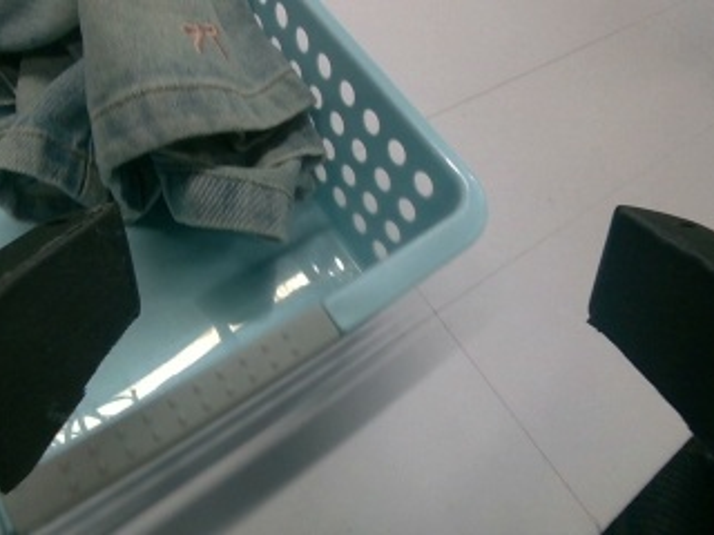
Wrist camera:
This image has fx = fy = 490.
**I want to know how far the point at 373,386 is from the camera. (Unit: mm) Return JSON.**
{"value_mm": 202}

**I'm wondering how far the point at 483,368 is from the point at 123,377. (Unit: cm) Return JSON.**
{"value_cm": 14.9}

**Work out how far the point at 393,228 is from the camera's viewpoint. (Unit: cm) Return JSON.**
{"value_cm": 18.9}

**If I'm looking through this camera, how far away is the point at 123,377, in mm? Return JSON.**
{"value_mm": 179}

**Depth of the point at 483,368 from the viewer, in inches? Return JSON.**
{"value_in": 8.5}

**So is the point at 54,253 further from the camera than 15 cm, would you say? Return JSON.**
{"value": false}

